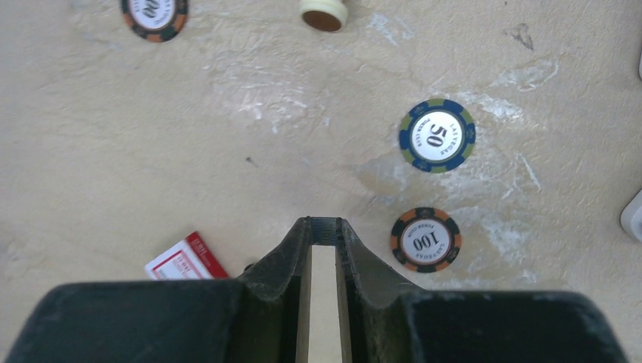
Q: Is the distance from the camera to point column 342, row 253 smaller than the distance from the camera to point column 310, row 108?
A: yes
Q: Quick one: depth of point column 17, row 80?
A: about 20.6 centimeters
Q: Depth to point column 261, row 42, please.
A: about 18.0 centimeters
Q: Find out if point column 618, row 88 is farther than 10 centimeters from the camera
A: yes
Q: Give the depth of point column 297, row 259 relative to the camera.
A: about 9.5 centimeters
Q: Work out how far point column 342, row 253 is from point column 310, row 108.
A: about 10.7 centimeters
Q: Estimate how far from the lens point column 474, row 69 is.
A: about 16.8 centimeters
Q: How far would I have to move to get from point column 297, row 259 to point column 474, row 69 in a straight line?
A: about 13.8 centimeters
